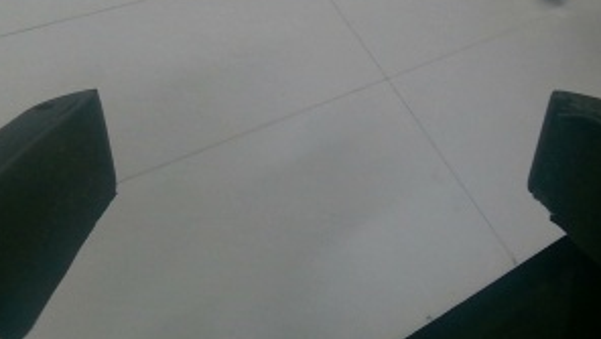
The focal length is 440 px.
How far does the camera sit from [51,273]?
0.237ft

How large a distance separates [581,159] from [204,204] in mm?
139

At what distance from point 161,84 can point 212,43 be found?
35mm

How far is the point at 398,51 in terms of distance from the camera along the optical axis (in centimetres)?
24.0

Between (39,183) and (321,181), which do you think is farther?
(321,181)

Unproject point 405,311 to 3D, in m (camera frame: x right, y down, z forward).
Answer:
(0.042, 0.057, 0.182)

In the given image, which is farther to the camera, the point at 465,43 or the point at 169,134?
the point at 465,43

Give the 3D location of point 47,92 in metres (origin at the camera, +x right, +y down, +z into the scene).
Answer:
(-0.113, -0.034, 0.192)

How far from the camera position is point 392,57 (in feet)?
0.778

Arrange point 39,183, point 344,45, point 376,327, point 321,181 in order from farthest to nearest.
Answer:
point 344,45, point 321,181, point 376,327, point 39,183

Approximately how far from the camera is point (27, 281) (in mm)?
66

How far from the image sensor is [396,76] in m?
0.232

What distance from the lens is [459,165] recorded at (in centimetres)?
21.6

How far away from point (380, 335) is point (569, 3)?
24.8 cm

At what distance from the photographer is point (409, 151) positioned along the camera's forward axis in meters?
0.214

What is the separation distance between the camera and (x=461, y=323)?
0.183 m

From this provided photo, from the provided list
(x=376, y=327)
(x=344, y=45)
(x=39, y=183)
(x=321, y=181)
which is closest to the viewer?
(x=39, y=183)

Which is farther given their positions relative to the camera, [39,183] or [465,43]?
[465,43]

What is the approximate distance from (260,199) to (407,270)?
6.9 cm

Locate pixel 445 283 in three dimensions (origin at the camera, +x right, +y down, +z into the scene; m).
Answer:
(0.062, 0.048, 0.190)

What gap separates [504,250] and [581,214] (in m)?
0.126

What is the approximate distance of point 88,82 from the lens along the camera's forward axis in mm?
198

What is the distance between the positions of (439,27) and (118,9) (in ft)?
0.580
